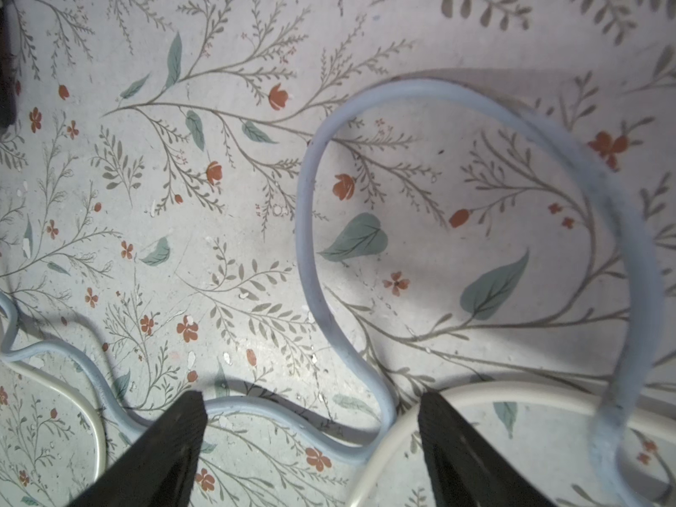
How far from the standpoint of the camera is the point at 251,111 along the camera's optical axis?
14.8 cm

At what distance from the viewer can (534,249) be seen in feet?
0.40

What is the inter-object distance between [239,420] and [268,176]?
0.14 m

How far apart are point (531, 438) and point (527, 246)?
7.6 cm

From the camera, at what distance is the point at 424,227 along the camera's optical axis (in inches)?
5.18

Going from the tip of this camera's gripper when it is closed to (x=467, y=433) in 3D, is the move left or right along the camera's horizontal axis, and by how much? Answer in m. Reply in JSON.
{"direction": "right", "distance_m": 0.042}

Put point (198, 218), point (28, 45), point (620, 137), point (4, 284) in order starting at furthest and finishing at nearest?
1. point (4, 284)
2. point (28, 45)
3. point (198, 218)
4. point (620, 137)

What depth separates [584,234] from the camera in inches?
4.62

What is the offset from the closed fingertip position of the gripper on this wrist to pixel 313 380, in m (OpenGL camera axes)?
(-0.005, -0.016, -0.059)

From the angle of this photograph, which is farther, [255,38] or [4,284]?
[4,284]

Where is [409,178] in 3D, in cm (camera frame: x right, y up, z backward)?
(3.1, 3.2, -13.1)

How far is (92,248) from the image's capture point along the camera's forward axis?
0.632ft

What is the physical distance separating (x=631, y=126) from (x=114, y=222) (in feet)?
0.89

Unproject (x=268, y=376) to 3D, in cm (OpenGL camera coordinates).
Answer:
(-4.1, -6.6, -16.3)

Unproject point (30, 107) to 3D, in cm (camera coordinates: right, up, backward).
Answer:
(-24.1, 10.7, -19.6)

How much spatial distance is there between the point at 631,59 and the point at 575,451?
139mm

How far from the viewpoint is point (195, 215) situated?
0.16m

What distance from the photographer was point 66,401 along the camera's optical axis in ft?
0.72

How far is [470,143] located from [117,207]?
0.22 metres

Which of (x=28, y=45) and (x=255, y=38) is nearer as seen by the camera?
(x=255, y=38)

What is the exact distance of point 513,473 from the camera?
6.8 cm

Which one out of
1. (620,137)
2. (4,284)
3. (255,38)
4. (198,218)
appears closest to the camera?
(620,137)

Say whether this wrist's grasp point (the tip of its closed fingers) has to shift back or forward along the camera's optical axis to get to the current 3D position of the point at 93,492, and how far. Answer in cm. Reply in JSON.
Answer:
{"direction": "back", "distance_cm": 4.1}

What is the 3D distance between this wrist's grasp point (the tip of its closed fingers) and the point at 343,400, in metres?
0.06

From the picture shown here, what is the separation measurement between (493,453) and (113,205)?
0.773 feet

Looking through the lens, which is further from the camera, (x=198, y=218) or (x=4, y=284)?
(x=4, y=284)

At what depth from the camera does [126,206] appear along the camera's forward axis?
7.04 inches
